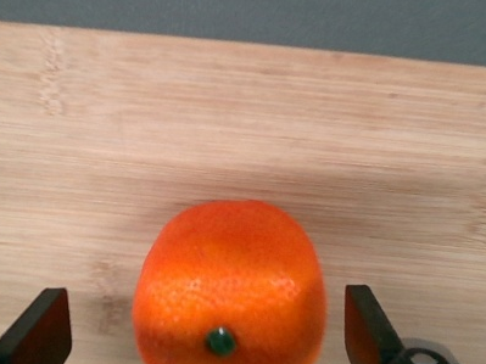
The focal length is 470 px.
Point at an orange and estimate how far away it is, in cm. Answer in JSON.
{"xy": [230, 304], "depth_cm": 13.9}
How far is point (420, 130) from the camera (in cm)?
18.6
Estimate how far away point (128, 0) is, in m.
0.19
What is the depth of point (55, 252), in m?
0.20
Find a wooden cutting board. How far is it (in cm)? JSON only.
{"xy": [22, 157], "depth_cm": 19.3}
